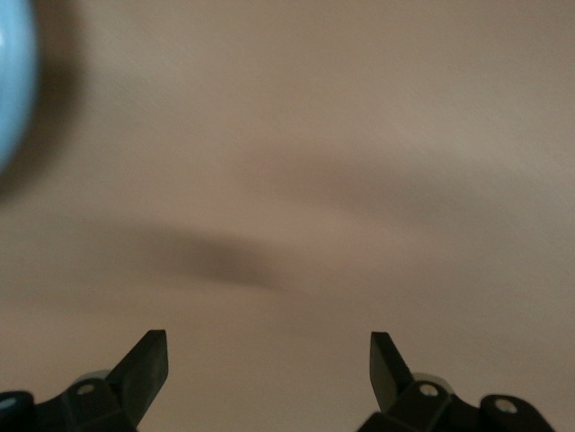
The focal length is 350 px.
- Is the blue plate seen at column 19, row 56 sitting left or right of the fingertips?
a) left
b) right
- a
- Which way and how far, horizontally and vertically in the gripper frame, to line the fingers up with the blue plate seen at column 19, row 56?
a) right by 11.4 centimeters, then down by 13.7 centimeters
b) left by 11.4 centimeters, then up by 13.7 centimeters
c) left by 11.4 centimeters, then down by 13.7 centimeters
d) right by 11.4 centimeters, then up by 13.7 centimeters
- b
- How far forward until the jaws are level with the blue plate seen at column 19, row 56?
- 0.7 centimeters
